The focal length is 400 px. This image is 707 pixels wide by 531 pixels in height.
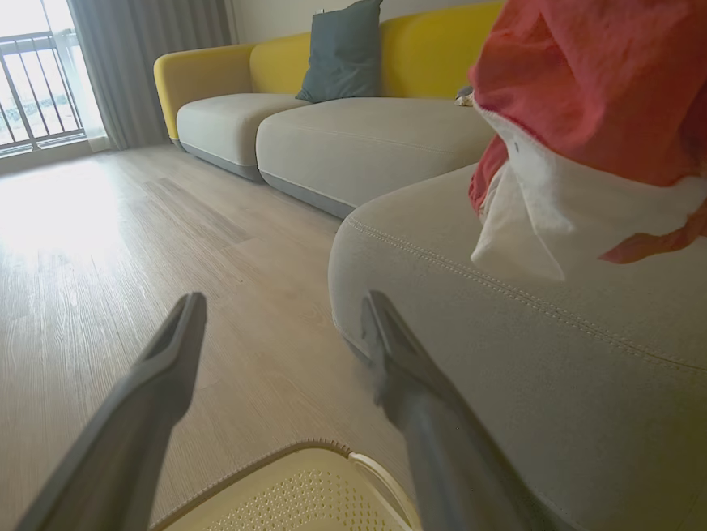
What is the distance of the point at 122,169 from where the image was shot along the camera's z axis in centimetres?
234.0

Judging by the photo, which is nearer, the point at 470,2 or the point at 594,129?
the point at 594,129

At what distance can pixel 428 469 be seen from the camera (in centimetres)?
7.3

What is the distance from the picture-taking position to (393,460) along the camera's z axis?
64.6cm

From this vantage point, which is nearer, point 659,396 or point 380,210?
point 659,396

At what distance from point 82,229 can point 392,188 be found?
131.6cm

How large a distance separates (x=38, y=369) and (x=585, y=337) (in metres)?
1.048

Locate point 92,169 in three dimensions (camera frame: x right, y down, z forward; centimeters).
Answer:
(-174.4, -64.9, 240.9)

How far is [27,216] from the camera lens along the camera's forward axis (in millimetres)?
1705

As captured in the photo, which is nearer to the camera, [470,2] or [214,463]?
[214,463]

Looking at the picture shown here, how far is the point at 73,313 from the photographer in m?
1.008

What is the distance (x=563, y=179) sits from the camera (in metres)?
0.188

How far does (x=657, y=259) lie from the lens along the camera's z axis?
44.3 centimetres

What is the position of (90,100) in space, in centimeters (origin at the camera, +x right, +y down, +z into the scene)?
(-203.3, -128.2, 275.5)

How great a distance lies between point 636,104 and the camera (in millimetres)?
164

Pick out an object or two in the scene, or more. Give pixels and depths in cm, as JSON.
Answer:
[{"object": "blue cushion", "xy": [343, 48], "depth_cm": 163.6}, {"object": "seat", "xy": [590, 357], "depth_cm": 39.8}, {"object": "clothing", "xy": [631, 81], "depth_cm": 16.1}]

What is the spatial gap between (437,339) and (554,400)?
151 millimetres

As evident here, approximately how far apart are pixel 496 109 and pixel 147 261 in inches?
50.94
